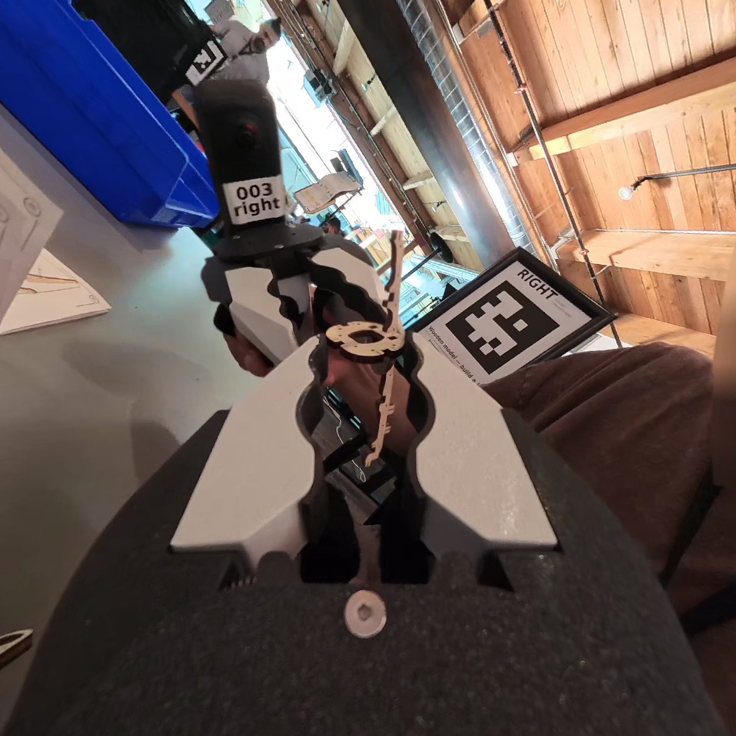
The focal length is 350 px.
Query: What distance separates the surface at <710, 716> from the camera? I need it in metres.
Result: about 0.04 m
Query: What distance separates the surface at <581, 112> from the camera? I need it in metres.
Result: about 3.19 m
Query: What distance separates the surface at <721, 30> from the camera? I need it in metres.
Result: about 2.06 m
Query: What distance separates the surface at <360, 255> from the camera? I need it in metres.
Result: about 0.22 m
